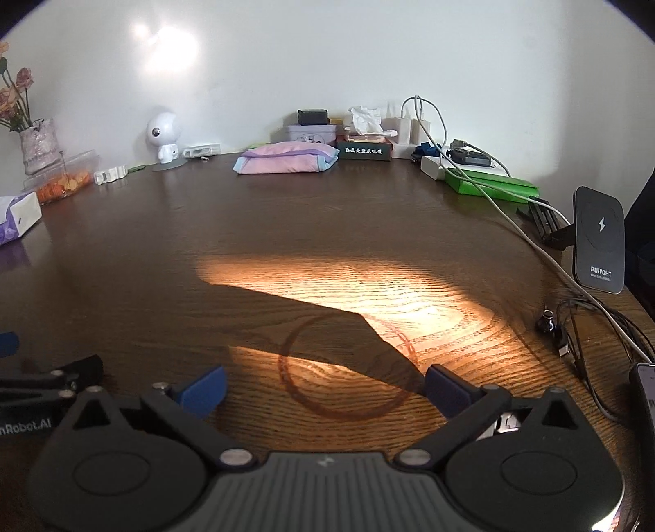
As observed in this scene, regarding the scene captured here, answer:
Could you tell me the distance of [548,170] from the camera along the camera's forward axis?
1.887 feet

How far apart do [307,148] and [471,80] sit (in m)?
0.426

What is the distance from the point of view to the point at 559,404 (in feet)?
0.217

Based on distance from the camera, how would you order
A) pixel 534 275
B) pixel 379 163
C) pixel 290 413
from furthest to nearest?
pixel 379 163
pixel 534 275
pixel 290 413

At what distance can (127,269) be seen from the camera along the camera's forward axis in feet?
0.797

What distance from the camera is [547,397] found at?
7.0cm

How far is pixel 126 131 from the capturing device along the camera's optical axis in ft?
1.905

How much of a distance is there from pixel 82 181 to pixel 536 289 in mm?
907

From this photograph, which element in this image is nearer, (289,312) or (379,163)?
(289,312)

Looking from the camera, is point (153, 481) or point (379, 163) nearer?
point (153, 481)

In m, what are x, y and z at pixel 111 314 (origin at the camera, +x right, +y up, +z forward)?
(-0.165, -0.012, 0.194)

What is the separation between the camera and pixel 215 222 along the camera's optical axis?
0.311m

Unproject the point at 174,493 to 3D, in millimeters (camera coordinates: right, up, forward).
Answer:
(-26, -34, 41)

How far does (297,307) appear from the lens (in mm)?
202

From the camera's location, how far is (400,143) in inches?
21.34

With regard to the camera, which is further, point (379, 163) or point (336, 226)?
point (379, 163)

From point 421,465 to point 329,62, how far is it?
0.690 m

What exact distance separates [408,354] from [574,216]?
0.189 metres

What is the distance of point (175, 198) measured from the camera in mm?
388

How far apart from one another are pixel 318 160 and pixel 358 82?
0.882 ft

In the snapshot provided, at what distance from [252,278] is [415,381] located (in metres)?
0.141

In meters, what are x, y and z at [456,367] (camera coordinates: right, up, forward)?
(0.075, -0.039, 0.160)

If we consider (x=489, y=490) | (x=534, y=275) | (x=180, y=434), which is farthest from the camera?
(x=534, y=275)
